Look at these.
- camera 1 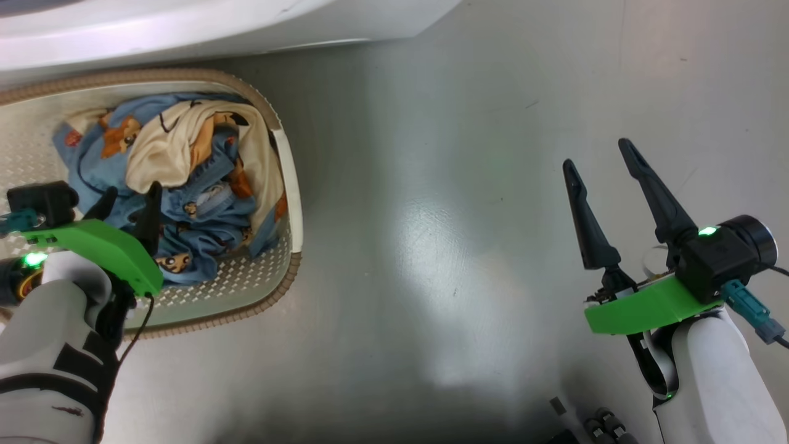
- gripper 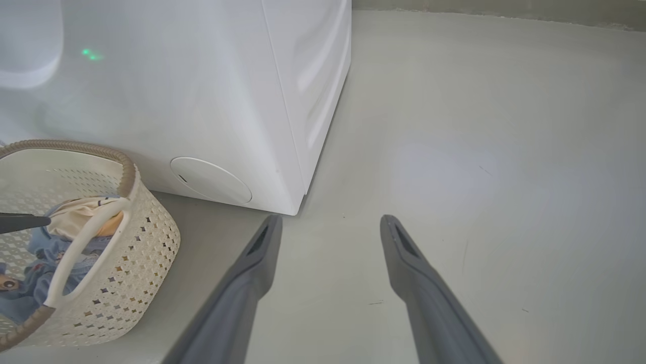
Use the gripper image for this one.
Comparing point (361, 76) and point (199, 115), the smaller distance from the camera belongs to point (199, 115).
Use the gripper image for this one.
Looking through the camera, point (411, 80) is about 54.7 centimeters away.
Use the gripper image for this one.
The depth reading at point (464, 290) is 29.7 centimeters.
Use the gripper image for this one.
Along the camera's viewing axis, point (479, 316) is 28.0 centimeters out.
